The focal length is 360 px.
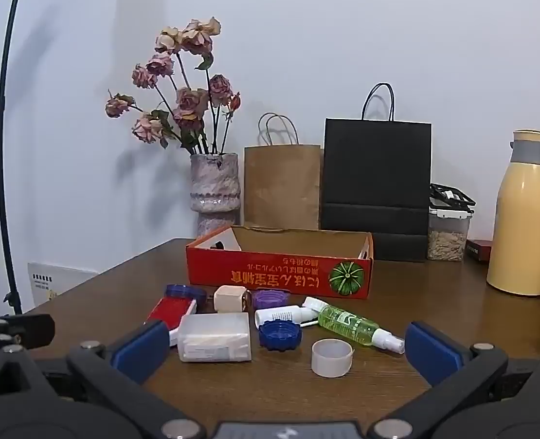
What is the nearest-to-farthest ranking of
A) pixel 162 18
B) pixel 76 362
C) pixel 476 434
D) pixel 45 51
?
pixel 476 434, pixel 76 362, pixel 162 18, pixel 45 51

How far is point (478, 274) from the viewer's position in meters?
0.684

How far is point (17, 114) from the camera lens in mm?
1175

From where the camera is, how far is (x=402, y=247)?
0.806 meters

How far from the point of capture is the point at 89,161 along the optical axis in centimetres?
111.6

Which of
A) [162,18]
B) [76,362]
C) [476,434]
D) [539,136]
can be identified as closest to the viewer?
[476,434]

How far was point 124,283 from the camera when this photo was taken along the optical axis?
0.649 m

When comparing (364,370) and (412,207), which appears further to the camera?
(412,207)

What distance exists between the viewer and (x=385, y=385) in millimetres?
339

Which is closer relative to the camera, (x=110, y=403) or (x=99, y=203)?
(x=110, y=403)

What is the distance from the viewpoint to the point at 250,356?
15.22 inches

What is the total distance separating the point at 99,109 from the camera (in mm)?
1076

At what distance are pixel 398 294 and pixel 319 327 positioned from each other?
0.197m

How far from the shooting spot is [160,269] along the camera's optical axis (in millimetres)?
742

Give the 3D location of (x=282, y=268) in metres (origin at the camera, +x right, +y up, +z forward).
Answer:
(0.021, -0.083, 0.603)

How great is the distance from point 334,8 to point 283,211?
580 millimetres

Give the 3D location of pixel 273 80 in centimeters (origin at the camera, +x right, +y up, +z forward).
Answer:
(0.7, 37.9, 93.6)

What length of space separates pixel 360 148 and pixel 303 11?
0.436 metres

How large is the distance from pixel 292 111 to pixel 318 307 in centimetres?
61.1

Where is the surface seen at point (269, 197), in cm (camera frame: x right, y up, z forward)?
(-0.2, 5.5, 92.1)

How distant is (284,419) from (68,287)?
1214 mm

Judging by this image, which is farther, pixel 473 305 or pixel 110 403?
pixel 473 305

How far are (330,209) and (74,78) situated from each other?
997mm
